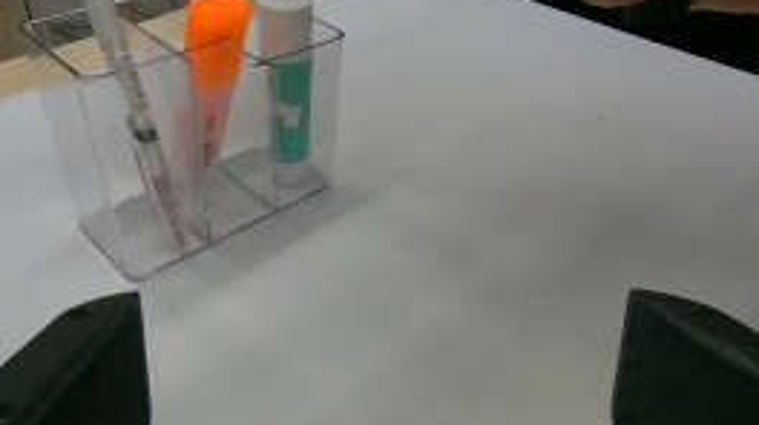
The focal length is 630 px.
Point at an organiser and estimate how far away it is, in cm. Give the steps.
Location: (234, 185)
Opposite edges: (61, 156), (338, 80)
Apparent span = sqrt((338 - 61)**2 + (156 - 80)**2) = 287 px
True span ~ 13.3 cm
Depth = focal length * true span / apparent span = 630 * 13.3 / 287 = 29.2 cm
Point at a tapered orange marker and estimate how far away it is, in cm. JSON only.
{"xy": [219, 10], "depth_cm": 25.1}
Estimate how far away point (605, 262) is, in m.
0.315
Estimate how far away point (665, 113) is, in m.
0.433
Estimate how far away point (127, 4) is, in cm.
27.5
